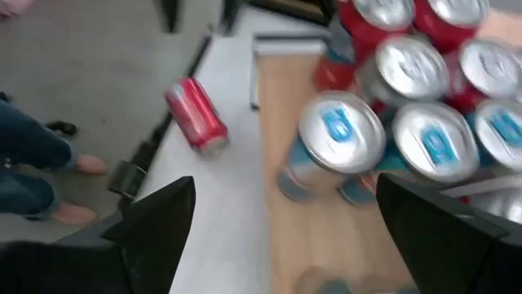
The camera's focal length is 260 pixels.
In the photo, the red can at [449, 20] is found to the right of the gripper.
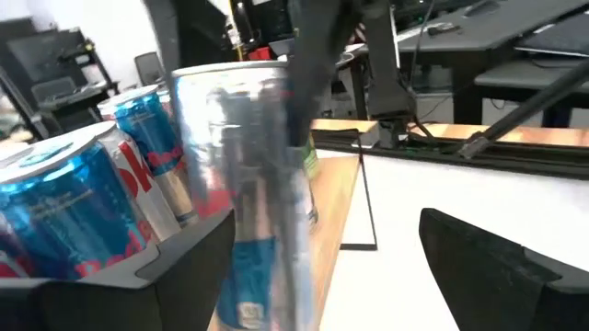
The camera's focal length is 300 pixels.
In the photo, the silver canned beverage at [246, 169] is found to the left of the gripper.
